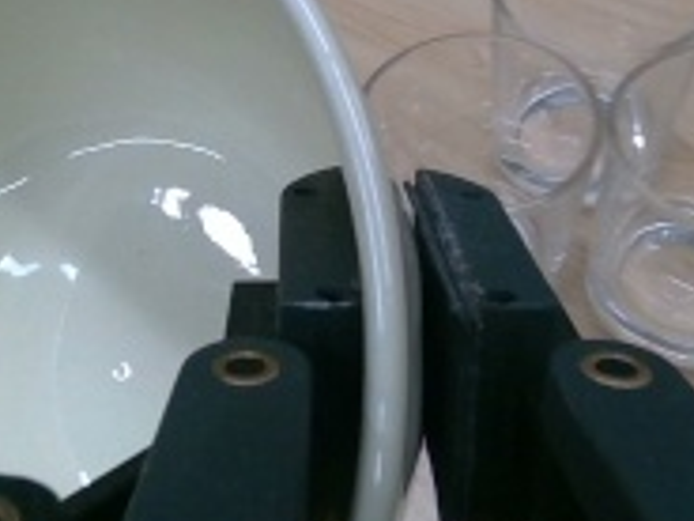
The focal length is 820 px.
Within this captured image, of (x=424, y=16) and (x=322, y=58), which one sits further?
(x=424, y=16)

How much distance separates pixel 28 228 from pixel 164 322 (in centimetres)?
3.7

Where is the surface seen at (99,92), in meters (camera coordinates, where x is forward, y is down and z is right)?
(0.165, -0.035, -0.051)

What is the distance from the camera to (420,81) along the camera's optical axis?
26.7 cm

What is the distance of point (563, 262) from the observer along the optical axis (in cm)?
30.4

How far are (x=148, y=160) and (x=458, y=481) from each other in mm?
112

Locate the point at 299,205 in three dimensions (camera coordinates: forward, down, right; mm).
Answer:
(95, -6, -5)

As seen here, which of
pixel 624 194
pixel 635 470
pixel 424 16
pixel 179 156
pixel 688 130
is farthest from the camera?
pixel 424 16

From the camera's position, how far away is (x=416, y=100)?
27.0 centimetres

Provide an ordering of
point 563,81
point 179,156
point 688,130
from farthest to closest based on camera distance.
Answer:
point 688,130 → point 563,81 → point 179,156

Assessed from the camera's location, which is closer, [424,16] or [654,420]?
[654,420]

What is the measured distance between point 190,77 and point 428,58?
0.126 m

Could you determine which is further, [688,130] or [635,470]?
[688,130]

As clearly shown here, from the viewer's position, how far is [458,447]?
0.079 meters

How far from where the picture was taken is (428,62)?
26.4 centimetres

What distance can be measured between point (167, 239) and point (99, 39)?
0.141ft

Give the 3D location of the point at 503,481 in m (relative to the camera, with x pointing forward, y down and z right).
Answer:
(0.079, 0.020, 0.015)

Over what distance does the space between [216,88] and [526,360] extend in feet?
0.315

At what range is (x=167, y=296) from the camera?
0.170 metres

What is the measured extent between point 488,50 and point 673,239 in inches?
3.27

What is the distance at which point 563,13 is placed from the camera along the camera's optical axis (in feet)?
0.978

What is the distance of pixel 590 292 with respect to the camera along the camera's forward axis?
292mm

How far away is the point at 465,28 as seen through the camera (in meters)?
0.384
